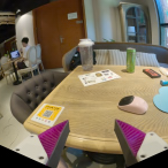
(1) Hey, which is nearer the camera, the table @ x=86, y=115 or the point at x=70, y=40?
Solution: The table @ x=86, y=115.
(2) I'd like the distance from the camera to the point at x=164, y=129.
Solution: 0.20 m.
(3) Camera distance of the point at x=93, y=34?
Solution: 2.80 m.
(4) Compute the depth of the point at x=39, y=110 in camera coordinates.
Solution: 0.36 m.
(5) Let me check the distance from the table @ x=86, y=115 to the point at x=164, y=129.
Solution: 0.25 m.
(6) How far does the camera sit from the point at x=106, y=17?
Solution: 2.48 m.
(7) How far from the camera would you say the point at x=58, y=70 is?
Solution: 3.30 m.
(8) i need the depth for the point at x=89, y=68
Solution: 0.68 m.
